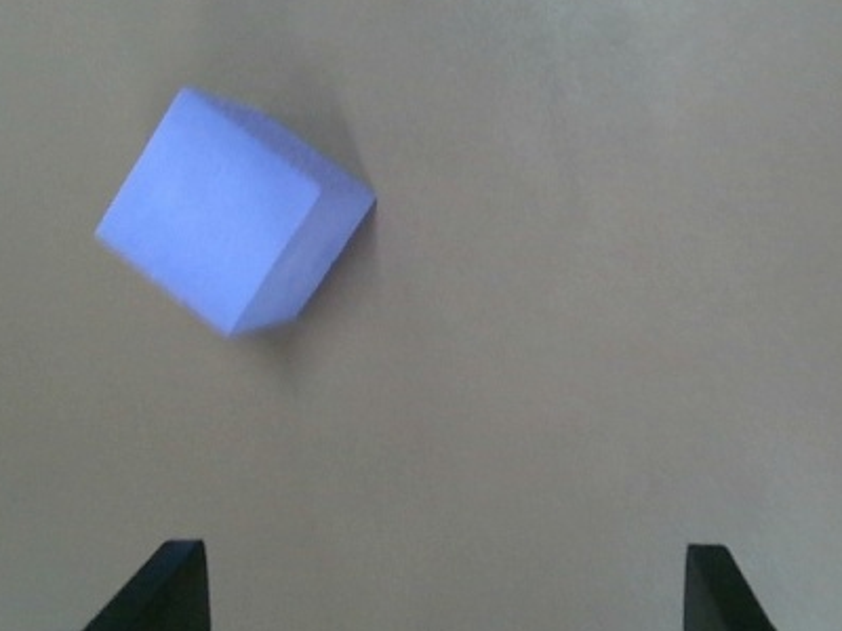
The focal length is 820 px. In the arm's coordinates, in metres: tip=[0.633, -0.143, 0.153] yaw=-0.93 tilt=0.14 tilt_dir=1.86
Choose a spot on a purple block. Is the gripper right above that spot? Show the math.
Purple block: at (232, 209)
Going straight down, the gripper lands at: (523, 424)
Offset right in the image ≈ -0.089 m
Offset up in the image ≈ 0.084 m
Image right, in the arm's axes = (cos(yaw), sin(yaw)) = (cos(-0.93), sin(-0.93)) = (0.598, -0.802)
Image up, in the arm's axes = (-sin(yaw), cos(yaw)) = (0.802, 0.598)
Move = offset right × image right + offset up × image up = -0.089 × (0.598, -0.802) + 0.084 × (0.802, 0.598) = (0.014, 0.122) m
New position = tip + move = (0.633, -0.143) + (0.014, 0.122) = (0.647, -0.021) m
Distance to move = √(0.014² + 0.122²) = 0.123 m
Lined up (within 0.02 m)? 0.123 ≥ 0.02, so no
